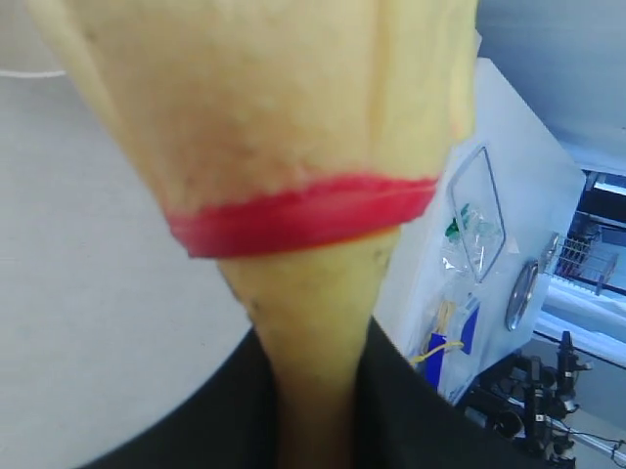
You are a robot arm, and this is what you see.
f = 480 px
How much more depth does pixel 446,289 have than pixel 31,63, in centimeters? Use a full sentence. The distance from the camera to pixel 446,289 exceeds that to pixel 31,63 by 81.7 centimetres.
